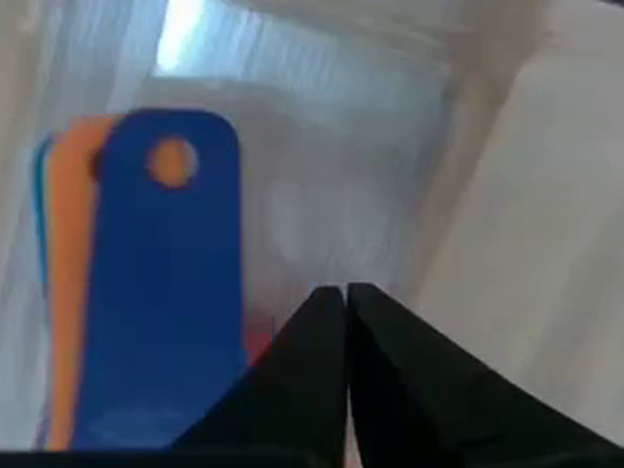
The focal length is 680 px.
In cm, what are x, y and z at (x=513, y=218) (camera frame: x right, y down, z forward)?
(6.1, -0.5, 21.2)

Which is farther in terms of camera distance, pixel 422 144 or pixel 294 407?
pixel 422 144

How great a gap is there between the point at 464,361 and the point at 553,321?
15.5cm

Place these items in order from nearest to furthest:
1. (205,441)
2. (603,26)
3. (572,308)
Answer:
(205,441)
(603,26)
(572,308)

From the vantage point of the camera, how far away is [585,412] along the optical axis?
9.10 inches

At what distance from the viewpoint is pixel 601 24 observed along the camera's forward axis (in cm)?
19.6

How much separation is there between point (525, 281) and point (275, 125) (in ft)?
0.302

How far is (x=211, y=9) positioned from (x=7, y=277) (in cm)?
10.6

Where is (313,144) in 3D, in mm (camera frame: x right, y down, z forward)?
(0, -27, 203)

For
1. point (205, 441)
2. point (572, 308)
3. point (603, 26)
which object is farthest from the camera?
point (572, 308)

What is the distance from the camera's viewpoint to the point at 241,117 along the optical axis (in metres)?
0.200

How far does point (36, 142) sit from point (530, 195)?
150 mm

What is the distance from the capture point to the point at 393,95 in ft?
0.655

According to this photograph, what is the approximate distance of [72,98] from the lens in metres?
0.197

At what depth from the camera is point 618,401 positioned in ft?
0.756

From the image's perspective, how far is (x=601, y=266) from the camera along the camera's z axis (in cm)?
21.7

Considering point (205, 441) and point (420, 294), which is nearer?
point (205, 441)

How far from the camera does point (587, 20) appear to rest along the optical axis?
0.642ft

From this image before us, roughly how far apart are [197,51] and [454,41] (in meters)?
0.074

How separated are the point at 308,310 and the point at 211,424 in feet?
0.106

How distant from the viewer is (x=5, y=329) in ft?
0.714

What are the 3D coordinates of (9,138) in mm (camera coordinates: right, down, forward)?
(-91, -29, 200)
